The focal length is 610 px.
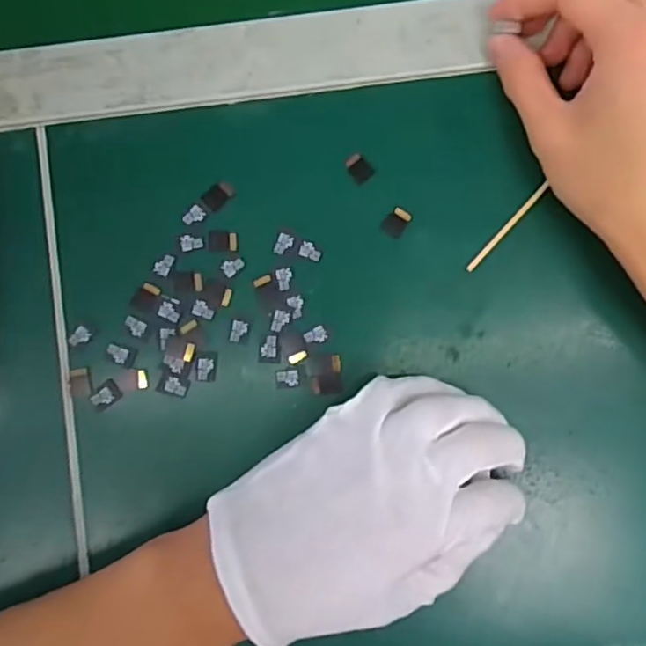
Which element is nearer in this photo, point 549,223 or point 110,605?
point 110,605

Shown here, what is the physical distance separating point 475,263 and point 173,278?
0.507ft

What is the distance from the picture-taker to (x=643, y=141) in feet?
0.85

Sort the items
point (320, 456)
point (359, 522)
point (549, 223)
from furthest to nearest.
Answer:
point (549, 223)
point (320, 456)
point (359, 522)

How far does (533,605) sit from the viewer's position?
12.26 inches

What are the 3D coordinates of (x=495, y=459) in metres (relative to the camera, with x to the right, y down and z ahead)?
(0.076, 0.061, 0.272)

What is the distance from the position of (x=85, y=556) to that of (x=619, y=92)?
334mm

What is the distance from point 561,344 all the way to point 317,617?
0.569 ft

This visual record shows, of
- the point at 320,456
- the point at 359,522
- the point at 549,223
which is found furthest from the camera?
the point at 549,223

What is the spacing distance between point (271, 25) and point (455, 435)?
223 mm

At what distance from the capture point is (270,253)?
31.4cm

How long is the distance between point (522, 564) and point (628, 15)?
0.26m

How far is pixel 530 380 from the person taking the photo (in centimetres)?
30.8

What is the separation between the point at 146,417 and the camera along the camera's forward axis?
317mm

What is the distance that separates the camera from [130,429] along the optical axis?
31.8 centimetres

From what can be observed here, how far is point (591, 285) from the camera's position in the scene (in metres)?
0.30

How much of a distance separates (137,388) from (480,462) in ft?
0.57

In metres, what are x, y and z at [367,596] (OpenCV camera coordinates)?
(0.018, 0.113, 0.255)

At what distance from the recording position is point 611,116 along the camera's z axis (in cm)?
26.2

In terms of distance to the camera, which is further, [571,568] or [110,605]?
[571,568]

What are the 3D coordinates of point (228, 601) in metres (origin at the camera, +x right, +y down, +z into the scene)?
(-0.040, 0.118, 0.260)

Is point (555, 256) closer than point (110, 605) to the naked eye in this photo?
No

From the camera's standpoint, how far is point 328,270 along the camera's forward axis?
31.5 cm
